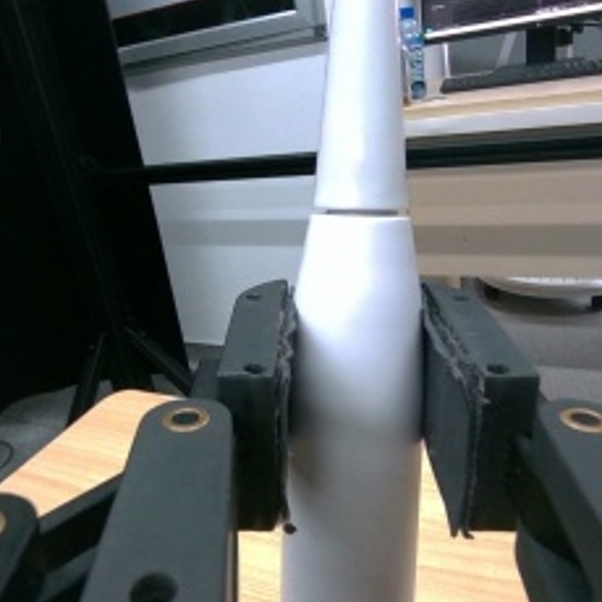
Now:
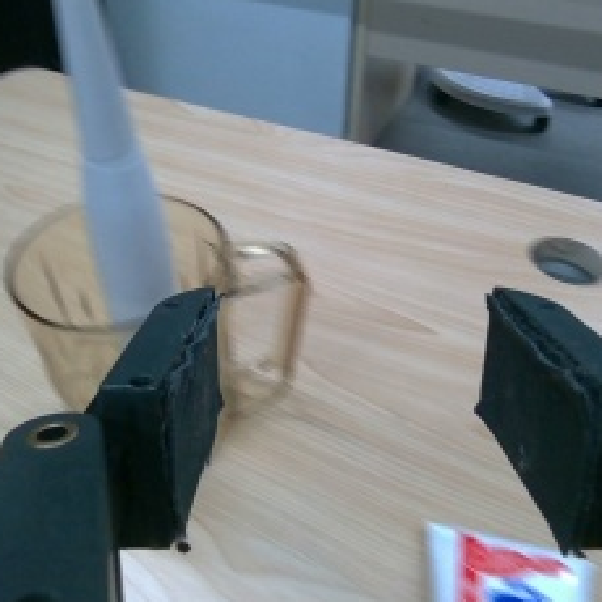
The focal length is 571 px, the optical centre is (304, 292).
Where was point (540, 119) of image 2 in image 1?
[598, 297]
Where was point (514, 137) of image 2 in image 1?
[576, 319]
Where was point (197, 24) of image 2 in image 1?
[252, 273]
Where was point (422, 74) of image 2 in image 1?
[467, 273]
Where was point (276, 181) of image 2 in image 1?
hidden
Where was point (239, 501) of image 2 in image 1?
out of view
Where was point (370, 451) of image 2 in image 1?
out of view
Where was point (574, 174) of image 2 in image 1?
out of view
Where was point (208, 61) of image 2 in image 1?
hidden
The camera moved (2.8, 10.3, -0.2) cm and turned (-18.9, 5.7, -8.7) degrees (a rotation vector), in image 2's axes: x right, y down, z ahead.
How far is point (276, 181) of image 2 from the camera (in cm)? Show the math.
Match in image 1: hidden, so can't triangulate
Depth by eye ~ 43.2 cm
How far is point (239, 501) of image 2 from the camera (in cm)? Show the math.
Match in image 1: out of view, so can't triangulate
Depth by eye ~ 24.2 cm
